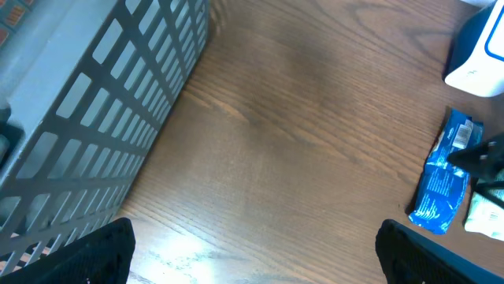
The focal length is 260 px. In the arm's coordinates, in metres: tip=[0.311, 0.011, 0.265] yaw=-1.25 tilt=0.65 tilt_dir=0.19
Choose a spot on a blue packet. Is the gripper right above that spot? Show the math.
Blue packet: at (443, 180)
Where the gripper would land: (233, 202)
Gap right in the image ≈ 0.307 m
Gap up in the image ≈ 0.033 m
Image right, in the arm's axes = (cos(yaw), sin(yaw)) = (cos(-1.25), sin(-1.25)) = (0.315, -0.949)
Image up, in the arm's axes = (-sin(yaw), cos(yaw)) = (0.949, 0.315)
Move = gap right × image right + gap up × image up = 0.307 × (0.315, -0.949) + 0.033 × (0.949, 0.315) = (0.128, -0.281) m
Goal = tip + move = (0.311, 0.011) + (0.128, -0.281) = (0.439, -0.270) m
Distance to move = √(0.128² + (-0.281)²) = 0.309 m
Lined up (within 0.02 m)? 0.309 ≥ 0.02, so no
